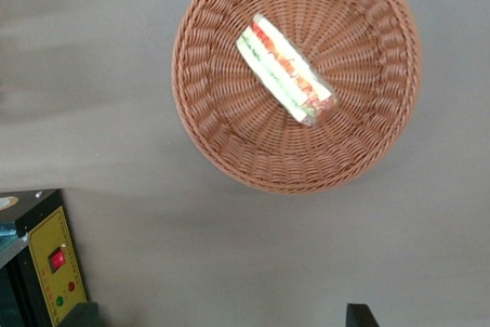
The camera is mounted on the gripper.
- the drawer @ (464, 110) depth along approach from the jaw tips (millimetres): No drawer in view.
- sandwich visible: Yes.
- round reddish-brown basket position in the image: (221, 132)
